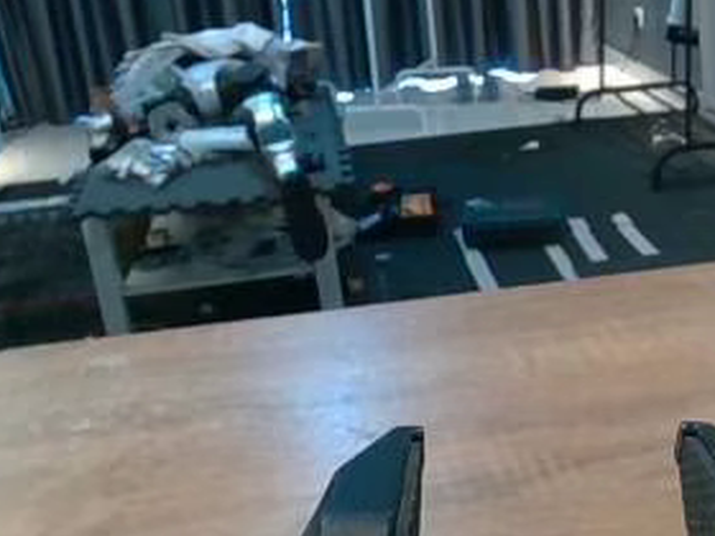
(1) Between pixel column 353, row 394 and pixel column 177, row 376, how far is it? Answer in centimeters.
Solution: 10.9
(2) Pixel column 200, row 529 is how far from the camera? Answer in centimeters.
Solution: 44.4
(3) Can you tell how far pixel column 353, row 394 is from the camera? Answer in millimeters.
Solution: 547
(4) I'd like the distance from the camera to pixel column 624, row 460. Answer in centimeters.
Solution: 45.6
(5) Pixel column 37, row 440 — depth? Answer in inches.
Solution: 21.2
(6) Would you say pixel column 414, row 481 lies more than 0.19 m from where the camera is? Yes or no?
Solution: no
